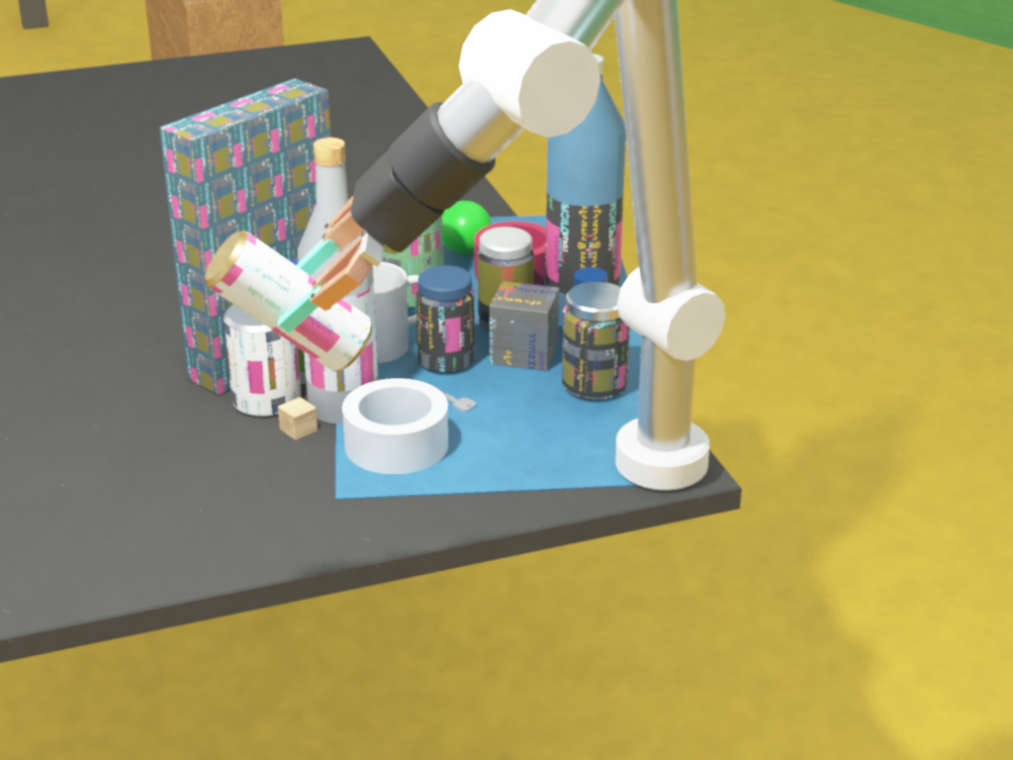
what depth is the ball at
6.7 ft

Distance between the bottle at 586,196 and the ball at 463,226 please
0.8 ft

Is the breadth of the box at 523,326 smaller than 0.6 ft? Reply YES or NO.
YES

How far away from the viewer does the block at 298,418 sit?
5.6 ft

